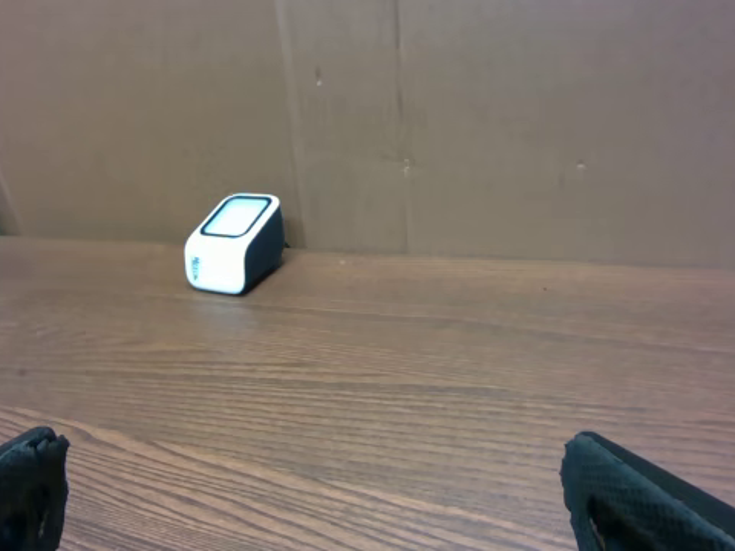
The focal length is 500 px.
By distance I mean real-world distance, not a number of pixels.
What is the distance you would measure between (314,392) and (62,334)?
319mm

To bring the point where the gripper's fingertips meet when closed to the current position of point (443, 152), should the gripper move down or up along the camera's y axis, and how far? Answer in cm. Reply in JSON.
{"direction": "up", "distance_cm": 17.9}

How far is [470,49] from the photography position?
0.54m

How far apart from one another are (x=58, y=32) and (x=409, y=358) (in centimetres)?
70.3

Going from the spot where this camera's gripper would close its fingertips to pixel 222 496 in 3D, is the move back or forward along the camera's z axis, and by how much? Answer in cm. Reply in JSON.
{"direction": "forward", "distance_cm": 22.3}

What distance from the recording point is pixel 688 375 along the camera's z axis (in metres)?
0.40

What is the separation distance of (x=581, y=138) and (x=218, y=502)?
0.49 m

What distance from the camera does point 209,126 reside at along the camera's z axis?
2.212ft

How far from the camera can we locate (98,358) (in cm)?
47.5

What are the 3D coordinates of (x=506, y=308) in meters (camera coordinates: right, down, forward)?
(0.139, 0.033, 0.516)

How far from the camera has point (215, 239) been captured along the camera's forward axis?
57.9 centimetres

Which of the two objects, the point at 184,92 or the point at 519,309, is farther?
the point at 184,92

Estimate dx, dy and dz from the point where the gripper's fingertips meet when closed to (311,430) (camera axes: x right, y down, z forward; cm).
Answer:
(-3.4, 8.2, 27.5)

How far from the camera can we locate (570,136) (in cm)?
54.6

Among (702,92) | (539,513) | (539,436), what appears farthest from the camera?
(702,92)

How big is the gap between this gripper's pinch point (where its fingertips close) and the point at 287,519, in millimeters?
239

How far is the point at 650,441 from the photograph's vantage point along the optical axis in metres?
0.34

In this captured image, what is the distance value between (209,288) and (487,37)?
1.364ft

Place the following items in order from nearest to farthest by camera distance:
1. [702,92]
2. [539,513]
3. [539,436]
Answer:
[539,513] < [539,436] < [702,92]

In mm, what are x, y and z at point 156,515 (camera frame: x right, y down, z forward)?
(-135, 154, 307)

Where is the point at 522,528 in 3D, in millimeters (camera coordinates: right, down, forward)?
(88, 144, 290)

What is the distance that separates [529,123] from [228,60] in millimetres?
375

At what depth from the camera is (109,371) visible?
1.490 ft

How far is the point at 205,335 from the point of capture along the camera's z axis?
0.50 meters

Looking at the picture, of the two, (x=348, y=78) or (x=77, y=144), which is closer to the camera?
(x=348, y=78)

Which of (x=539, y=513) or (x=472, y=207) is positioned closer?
(x=539, y=513)

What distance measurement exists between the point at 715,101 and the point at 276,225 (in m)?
0.47
